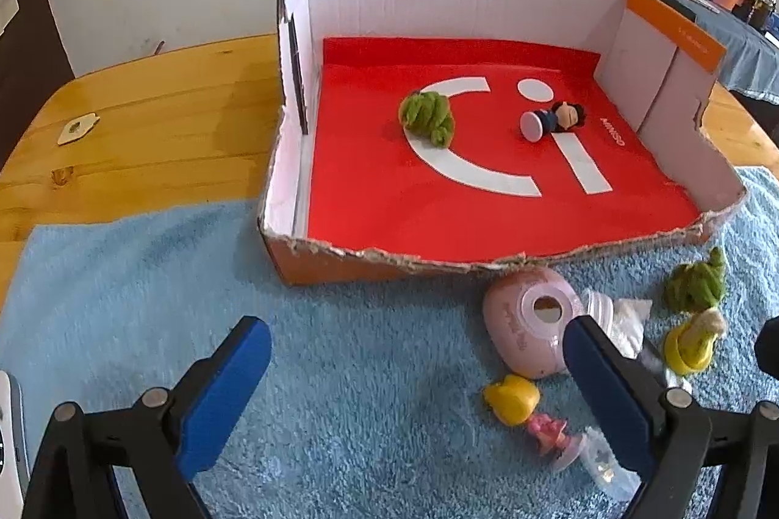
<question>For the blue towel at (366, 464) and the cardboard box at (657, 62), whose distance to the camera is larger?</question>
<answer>The cardboard box</answer>
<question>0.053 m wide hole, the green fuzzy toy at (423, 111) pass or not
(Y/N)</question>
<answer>Y</answer>
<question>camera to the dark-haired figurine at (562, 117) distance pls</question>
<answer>Around 0.255 m</answer>
